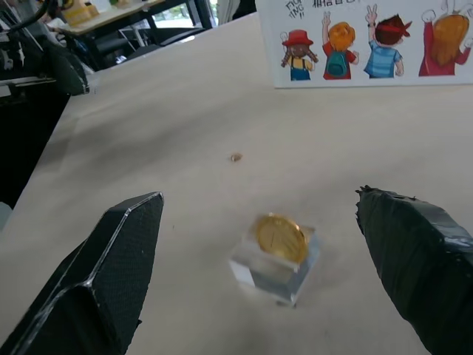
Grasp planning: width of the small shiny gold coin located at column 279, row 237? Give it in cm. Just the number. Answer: 1.7
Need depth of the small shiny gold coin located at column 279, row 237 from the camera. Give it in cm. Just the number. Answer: 13.1
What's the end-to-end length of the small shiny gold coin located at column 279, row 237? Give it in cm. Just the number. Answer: 2.5
